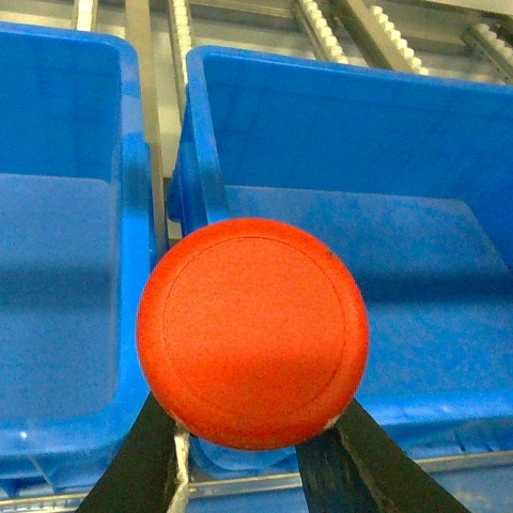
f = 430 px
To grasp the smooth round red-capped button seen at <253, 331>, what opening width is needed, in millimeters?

36 millimeters

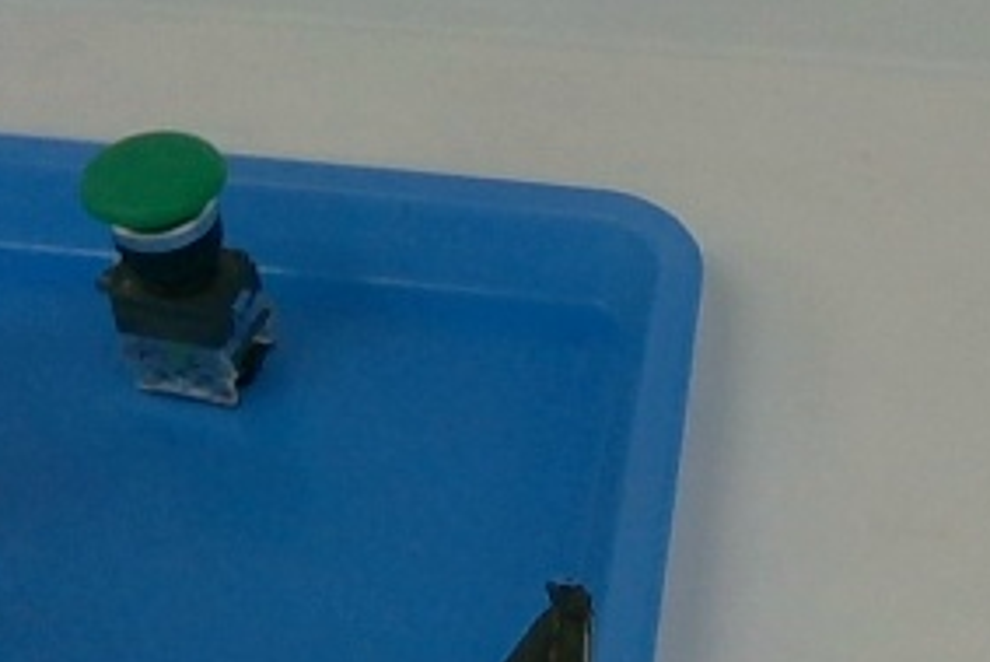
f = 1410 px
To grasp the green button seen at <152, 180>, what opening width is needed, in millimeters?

39 millimeters

